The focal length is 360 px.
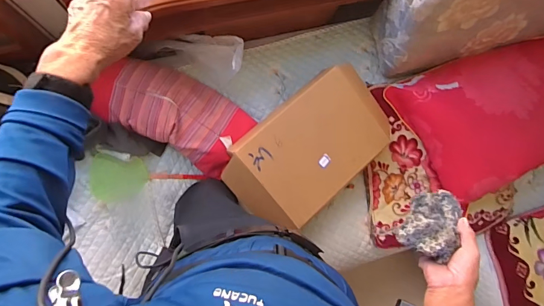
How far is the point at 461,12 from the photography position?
84.8 centimetres

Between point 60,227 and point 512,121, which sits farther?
point 512,121

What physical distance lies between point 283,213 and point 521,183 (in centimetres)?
82.6

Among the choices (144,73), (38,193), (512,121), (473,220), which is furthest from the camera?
(473,220)

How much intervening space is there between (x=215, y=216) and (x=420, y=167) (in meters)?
0.720

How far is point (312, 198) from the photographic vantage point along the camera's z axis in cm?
94.4

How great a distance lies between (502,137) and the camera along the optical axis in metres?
1.018

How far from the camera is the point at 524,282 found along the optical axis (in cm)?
114.3

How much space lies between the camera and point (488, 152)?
1023 mm

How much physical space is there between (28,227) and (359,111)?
0.801m

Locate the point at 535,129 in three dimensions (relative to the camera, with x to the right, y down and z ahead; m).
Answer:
(0.749, -0.068, 1.026)

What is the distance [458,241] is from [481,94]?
2.005 ft

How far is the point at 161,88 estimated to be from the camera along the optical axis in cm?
91.4

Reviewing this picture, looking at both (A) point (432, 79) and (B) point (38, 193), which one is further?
(A) point (432, 79)

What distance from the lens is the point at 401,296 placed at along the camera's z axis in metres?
1.280

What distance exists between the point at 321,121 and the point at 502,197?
690mm

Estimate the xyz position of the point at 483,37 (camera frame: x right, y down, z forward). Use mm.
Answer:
(590, -321, 1005)

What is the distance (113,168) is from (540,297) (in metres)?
1.349

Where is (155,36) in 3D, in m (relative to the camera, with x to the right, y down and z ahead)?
(-0.313, -0.313, 0.969)

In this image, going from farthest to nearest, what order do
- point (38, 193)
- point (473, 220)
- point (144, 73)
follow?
point (473, 220) → point (144, 73) → point (38, 193)

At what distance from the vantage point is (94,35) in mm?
432

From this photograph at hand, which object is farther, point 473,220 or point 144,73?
point 473,220

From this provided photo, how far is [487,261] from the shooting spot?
3.828ft
